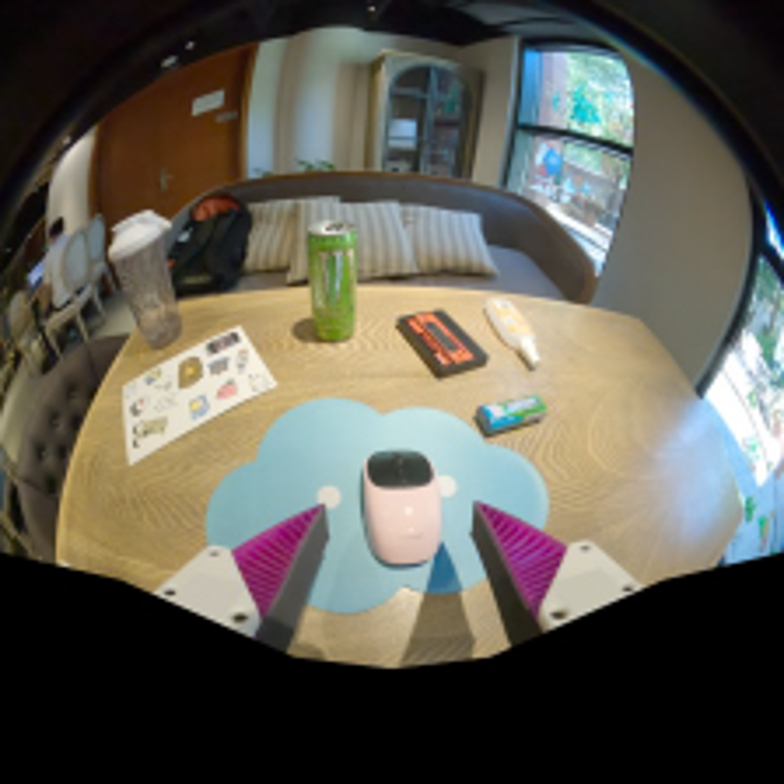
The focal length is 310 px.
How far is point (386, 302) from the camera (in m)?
0.486
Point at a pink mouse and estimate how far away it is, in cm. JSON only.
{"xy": [400, 495], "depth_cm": 22.8}
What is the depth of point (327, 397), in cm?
33.8
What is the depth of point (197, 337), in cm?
39.5
